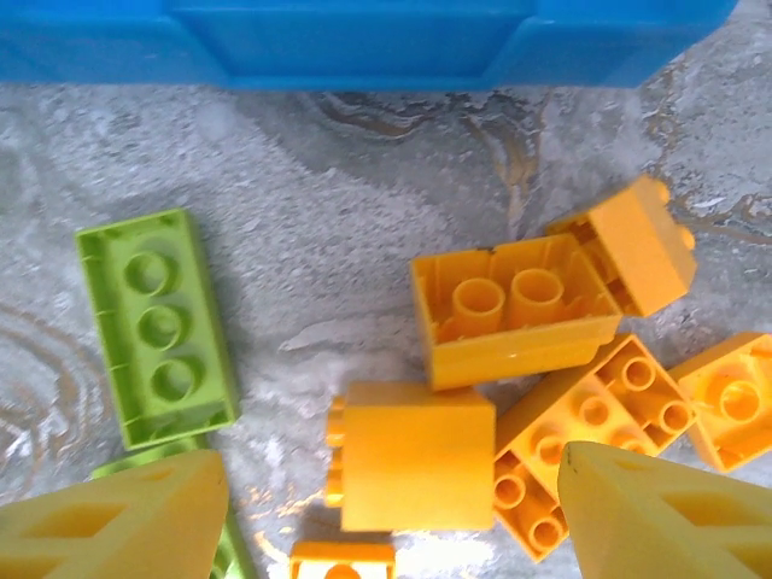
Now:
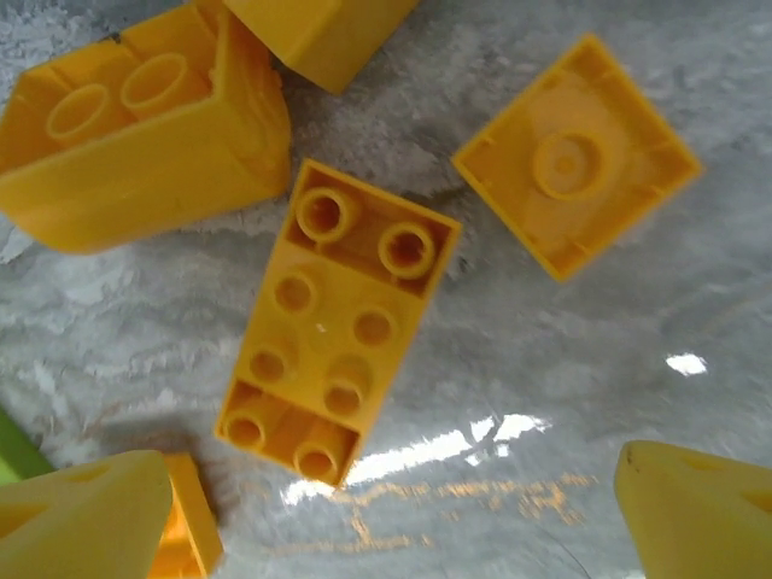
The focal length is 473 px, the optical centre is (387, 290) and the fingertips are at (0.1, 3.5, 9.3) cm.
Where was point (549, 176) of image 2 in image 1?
[727, 405]
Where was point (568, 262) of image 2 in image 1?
[731, 463]
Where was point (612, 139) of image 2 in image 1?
[764, 394]
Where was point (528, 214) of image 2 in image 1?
[712, 424]
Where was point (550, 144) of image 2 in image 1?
[732, 387]
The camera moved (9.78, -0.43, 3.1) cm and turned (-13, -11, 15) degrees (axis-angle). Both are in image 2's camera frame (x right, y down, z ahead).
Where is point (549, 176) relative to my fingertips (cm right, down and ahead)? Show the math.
In image 1: (727, 405)
Lens distortion: small
Without the rotation = (727, 405) rotated by (13, 11, -15) degrees = (892, 187)
Disparity in x = 892 - 549 = 343 px
Pixels from centre = 892 - 387 = 505 px
Depth = (focal length * move right - pixels from centre * move ahead) / disparity = (473 * 9.78 - 505 * 3.1) / 343 = (4625.94 - 1565.5) / 343 = 3060.44 / 343 = 8.9 cm
Right of the camera = (x - centre x) * depth / focal length = (549 - 387) * 8.9 / 473 = 3.0 cm
Down from the camera = (y - centre y) * depth / focal length = (176 - 290) * 8.9 / 473 = -2.1 cm
Offset = (right, down, depth) - fingertips = (3.0, -2.1, 8.9) - (0.1, 3.5, 9.3) = (2.9, -5.6, -0.4) cm
Between the fingers? no
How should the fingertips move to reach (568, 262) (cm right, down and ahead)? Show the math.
In image 1: (731, 463)
Lens distortion: small
Without the rotation = (731, 463) rotated by (13, 11, -15) degrees = (902, 251)
Disparity in x = 902 - 568 = 334 px
Pixels from centre = 902 - 387 = 515 px
Depth = (focal length * move right - pixels from centre * move ahead) / disparity = (473 * 9.78 - 515 * 3.1) / 334 = (4625.94 - 1596.5) / 334 = 3029.44 / 334 = 9.1 cm
Right of the camera = (x - centre x) * depth / focal length = (568 - 387) * 9.1 / 473 = 3.5 cm
Down from the camera = (y - centre y) * depth / focal length = (262 - 290) * 9.1 / 473 = -0.5 cm
Offset = (right, down, depth) - fingertips = (3.5, -0.5, 9.1) - (0.1, 3.5, 9.3) = (3.4, -4.0, -0.2) cm
Between the fingers? no
